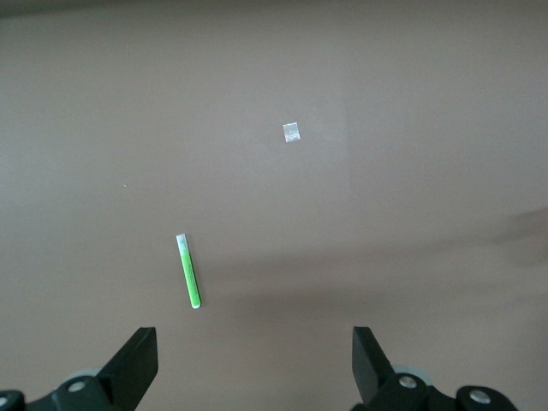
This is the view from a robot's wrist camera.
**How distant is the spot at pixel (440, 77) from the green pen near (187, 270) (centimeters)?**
53.0

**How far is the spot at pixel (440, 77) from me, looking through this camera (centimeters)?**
53.8

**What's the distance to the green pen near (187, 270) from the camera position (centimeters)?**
57.4

